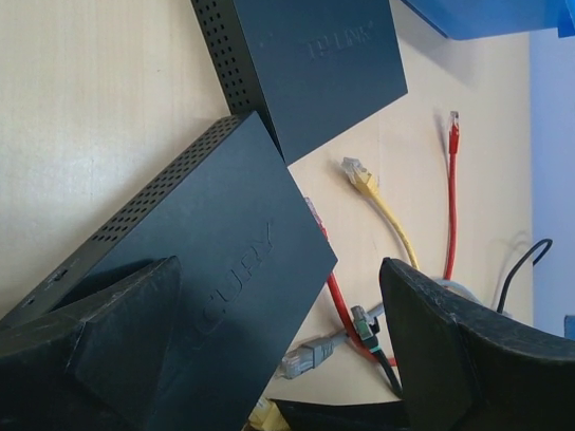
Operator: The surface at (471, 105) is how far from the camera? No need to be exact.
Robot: 509 millimeters.
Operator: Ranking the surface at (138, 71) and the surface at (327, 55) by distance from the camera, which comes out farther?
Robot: The surface at (327, 55).
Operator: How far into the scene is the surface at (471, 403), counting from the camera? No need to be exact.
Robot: 72 millimeters.
